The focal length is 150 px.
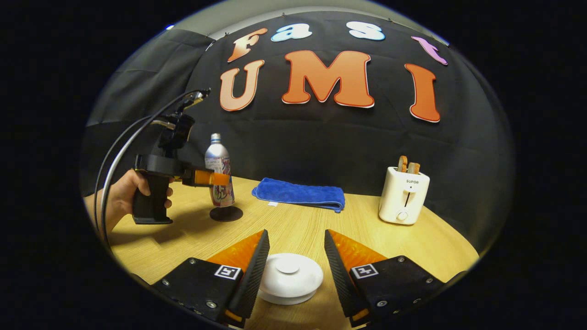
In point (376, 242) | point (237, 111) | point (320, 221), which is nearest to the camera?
point (376, 242)

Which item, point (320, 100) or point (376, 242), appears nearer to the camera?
point (376, 242)

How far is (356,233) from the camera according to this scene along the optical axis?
30.1 cm

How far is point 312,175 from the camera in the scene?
1.965 feet

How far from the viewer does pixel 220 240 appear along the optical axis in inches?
9.50

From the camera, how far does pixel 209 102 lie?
2.126 ft

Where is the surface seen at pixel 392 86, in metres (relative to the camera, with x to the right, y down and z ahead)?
(0.369, -0.355, 0.370)

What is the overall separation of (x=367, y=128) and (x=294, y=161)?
327 millimetres

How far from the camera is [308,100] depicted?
499 millimetres

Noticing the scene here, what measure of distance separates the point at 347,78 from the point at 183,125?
0.549m

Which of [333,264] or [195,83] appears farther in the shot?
[195,83]

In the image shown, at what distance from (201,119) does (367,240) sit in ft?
3.261

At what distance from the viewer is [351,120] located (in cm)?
47.8

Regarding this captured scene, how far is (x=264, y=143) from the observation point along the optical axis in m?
0.613

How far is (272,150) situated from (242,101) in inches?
11.96

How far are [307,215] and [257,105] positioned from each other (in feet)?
1.746

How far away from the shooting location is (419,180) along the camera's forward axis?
26.9 cm

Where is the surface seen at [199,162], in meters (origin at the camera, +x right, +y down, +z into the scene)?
(-0.618, -0.048, 0.802)

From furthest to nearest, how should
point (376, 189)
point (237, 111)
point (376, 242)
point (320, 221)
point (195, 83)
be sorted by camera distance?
point (195, 83), point (237, 111), point (376, 189), point (320, 221), point (376, 242)

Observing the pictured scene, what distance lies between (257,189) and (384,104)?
0.607m

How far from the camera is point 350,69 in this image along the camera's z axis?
0.405 m

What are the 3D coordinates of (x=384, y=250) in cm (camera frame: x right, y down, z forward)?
(19.0, 19.7, 21.8)

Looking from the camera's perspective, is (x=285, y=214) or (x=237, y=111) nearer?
(x=285, y=214)
